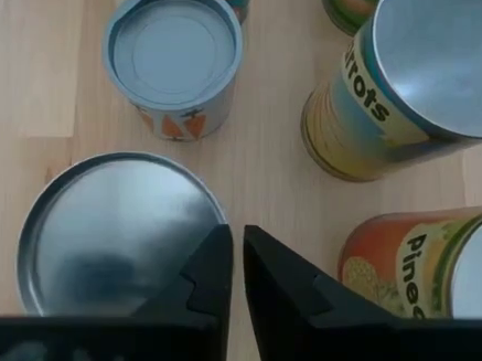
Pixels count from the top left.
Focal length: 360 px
Please say distance from gripper finger tip until the orange can at pixel x=462, y=263.
=> 7.3 centimeters
